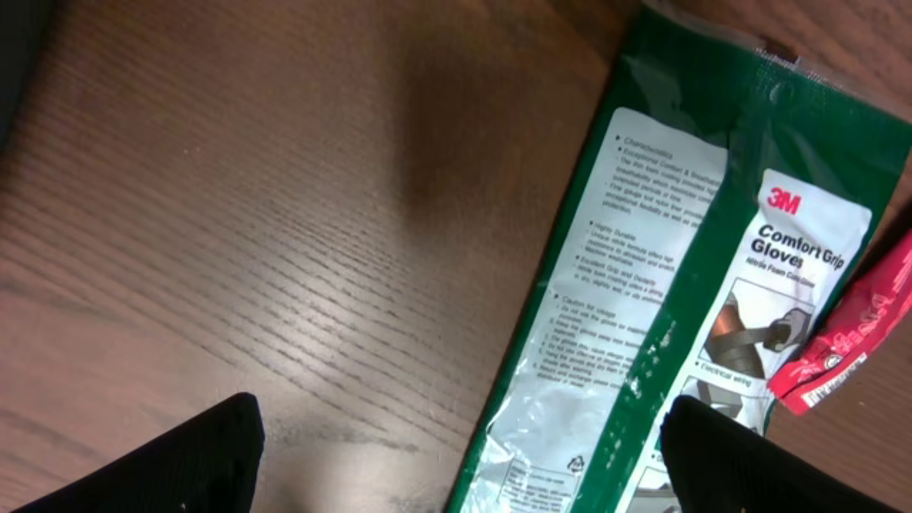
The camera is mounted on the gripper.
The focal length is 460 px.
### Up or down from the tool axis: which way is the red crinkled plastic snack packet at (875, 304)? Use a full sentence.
In the gripper's frame, pointing straight at the red crinkled plastic snack packet at (875, 304) requires the gripper to move down.

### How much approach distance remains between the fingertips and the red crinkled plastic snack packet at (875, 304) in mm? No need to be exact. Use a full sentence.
For the fingertips to be even with the red crinkled plastic snack packet at (875, 304), the arm must advance 101 mm.

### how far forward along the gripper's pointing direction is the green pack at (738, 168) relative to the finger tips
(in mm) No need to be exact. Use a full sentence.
The approach depth from the fingertips to the green pack at (738, 168) is about 115 mm.

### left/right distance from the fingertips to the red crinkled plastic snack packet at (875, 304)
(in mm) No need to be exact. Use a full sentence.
For the fingers to line up with the red crinkled plastic snack packet at (875, 304), the hand should shift 183 mm to the right.

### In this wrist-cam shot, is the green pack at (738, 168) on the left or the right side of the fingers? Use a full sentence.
To bring the tool in line with the green pack at (738, 168), nudge it right.

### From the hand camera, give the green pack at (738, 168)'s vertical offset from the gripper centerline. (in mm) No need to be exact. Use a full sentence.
The gripper's vertical error to the green pack at (738, 168), expressed in its own frame, is 22 mm up.

